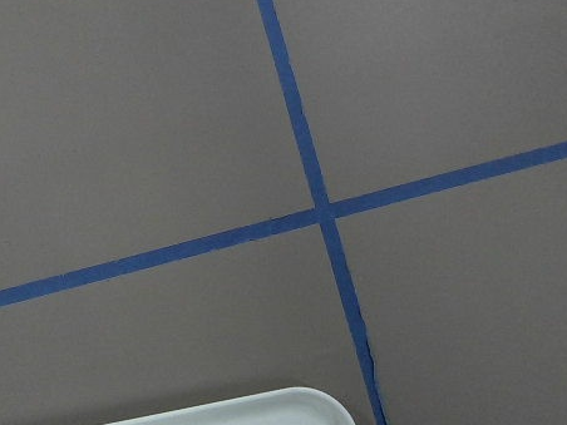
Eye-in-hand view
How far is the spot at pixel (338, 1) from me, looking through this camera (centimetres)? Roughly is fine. 39 cm.
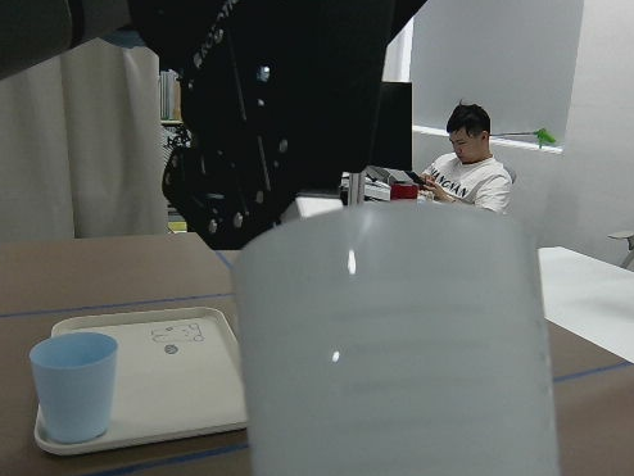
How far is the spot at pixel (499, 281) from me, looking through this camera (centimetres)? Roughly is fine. 12 cm.
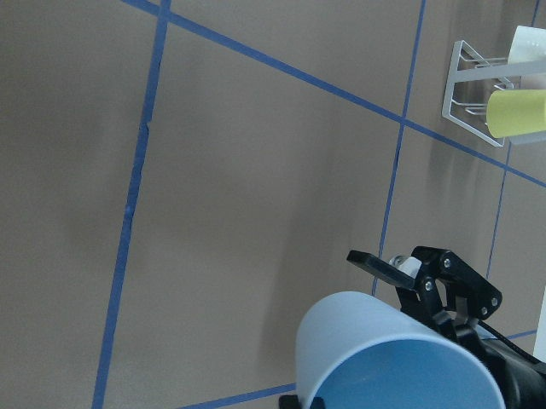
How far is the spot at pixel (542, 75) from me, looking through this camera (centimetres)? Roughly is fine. 65 cm.
